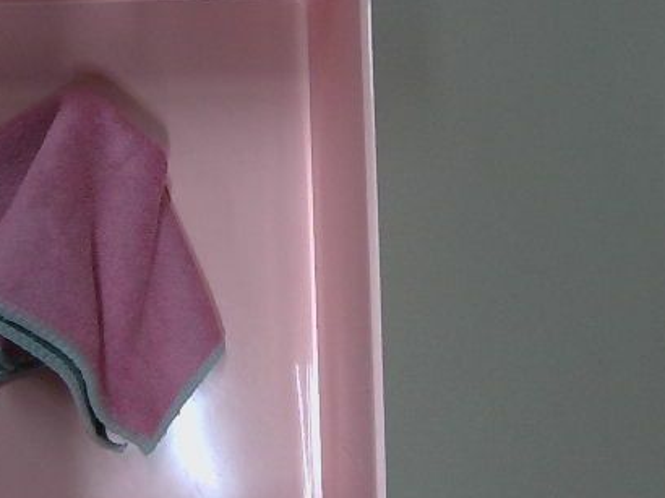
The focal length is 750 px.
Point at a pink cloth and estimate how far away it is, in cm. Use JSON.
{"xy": [47, 213], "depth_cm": 32.7}
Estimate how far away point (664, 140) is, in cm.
38.1
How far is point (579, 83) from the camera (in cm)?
38.0
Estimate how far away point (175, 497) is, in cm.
38.0
